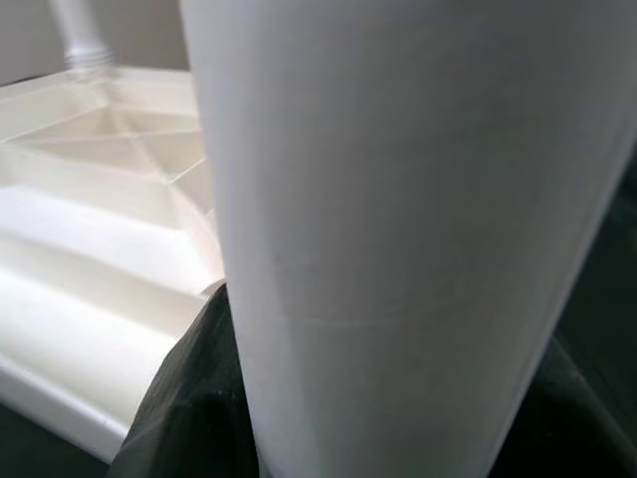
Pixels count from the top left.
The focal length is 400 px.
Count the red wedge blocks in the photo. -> None are visible.
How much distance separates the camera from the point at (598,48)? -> ~4.5 cm
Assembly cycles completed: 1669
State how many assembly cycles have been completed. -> 1669 assembly cycles have been completed.
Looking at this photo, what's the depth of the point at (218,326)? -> ~6.5 cm
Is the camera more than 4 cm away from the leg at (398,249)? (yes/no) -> Yes
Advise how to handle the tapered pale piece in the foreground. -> Grip it firmly but gently around its sides so that it doesn't slip or get scratched.
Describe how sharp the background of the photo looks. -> The background is soft and blurry, with little fine detail visible.
